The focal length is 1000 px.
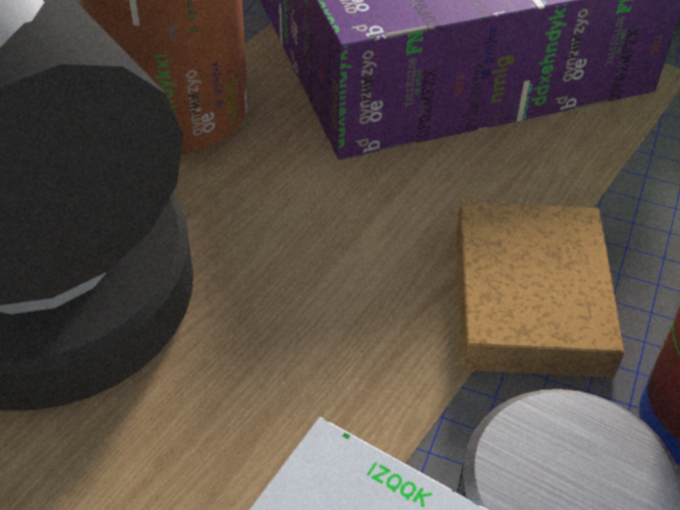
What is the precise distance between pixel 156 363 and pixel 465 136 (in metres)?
0.222

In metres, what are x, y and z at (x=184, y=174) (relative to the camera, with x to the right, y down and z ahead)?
(-0.084, -0.044, 0.542)

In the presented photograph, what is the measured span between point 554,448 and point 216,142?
0.847 ft

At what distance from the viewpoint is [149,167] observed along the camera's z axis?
15.41 inches

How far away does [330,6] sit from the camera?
20.29 inches

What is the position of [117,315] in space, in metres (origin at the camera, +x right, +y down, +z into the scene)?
(-0.096, 0.026, 0.433)

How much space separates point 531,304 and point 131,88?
0.208 m

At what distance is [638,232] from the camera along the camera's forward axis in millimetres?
521

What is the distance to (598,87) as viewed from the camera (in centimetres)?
57.6

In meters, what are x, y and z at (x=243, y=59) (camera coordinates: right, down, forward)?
(-0.052, -0.106, 0.543)

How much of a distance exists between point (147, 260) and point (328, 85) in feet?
0.483

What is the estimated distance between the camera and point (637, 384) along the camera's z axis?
45.7 centimetres

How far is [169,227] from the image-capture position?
1.535 feet

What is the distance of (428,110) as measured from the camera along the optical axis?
1.790 ft

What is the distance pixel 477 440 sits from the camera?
15.60 inches

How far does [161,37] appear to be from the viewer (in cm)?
48.8
